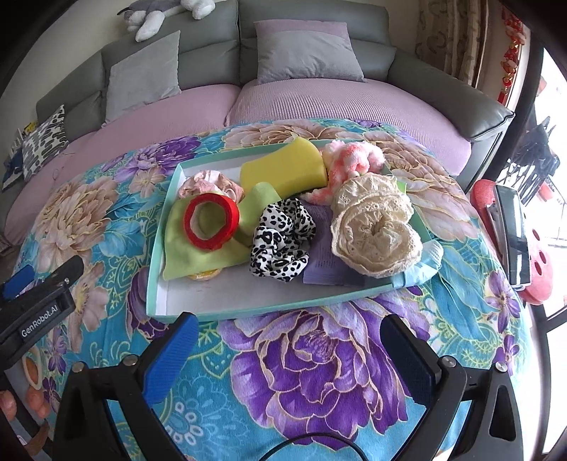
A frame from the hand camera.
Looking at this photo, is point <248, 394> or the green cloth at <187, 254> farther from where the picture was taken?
The farther one is the green cloth at <187, 254>.

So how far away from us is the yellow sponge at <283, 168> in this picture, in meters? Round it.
The yellow sponge at <283, 168> sits about 0.23 m away.

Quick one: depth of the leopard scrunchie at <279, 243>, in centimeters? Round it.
Roughly 19 cm.

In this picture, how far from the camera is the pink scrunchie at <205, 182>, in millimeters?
Roughly 208 mm.

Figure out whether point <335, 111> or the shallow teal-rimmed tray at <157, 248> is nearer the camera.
That would be the shallow teal-rimmed tray at <157, 248>.

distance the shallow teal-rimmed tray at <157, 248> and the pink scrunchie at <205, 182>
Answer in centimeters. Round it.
They're about 9 cm apart.

